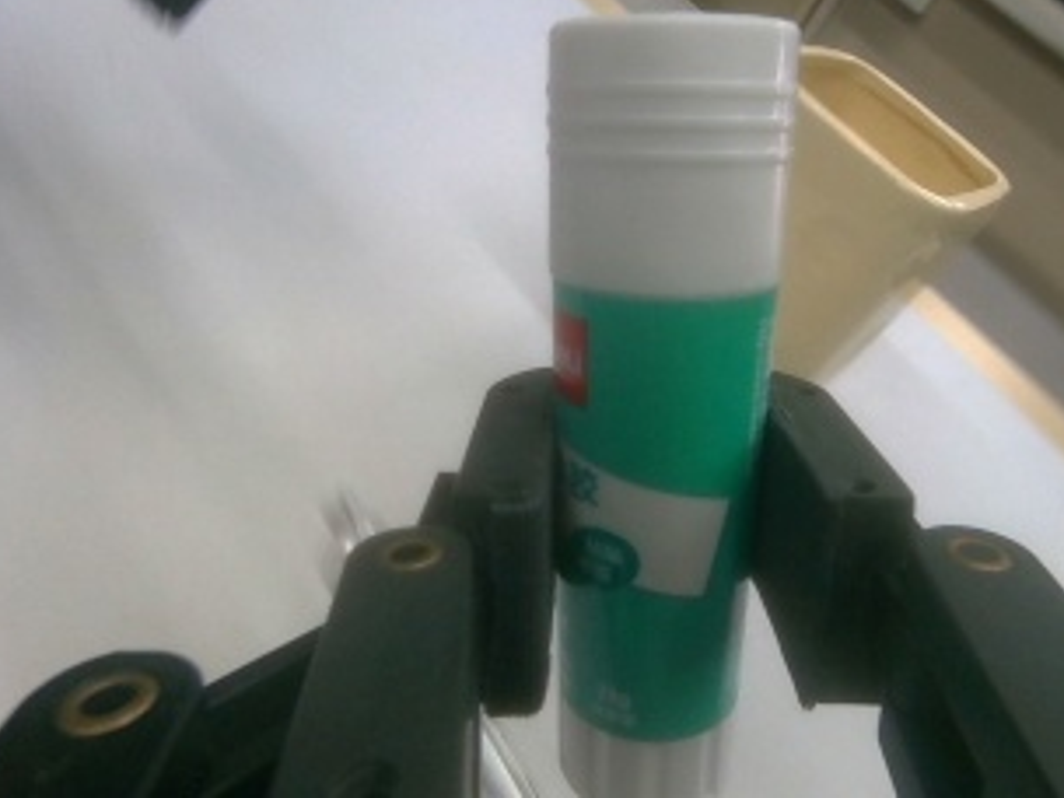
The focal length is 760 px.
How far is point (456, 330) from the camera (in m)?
0.270
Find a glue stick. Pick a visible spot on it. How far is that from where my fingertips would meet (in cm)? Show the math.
Where the fingertips would meet: at (643, 422), depth ≈ 11.2 cm
Glue stick: at (670, 85), depth ≈ 7.2 cm
Ahead = object depth - fingertip depth = 7.2 - 11.2 = -4.0 cm
Right of the fingertips ≈ -0.1 cm
Down from the fingertips ≈ -3.4 cm
Straight-line distance = sqrt(ahead^2 + right^2 + down^2) = sqrt((-4.0)^2 + (-0.1)^2 + (-3.4)^2) = 5.3 cm
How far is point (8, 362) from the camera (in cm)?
19.8
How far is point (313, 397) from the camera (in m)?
0.227
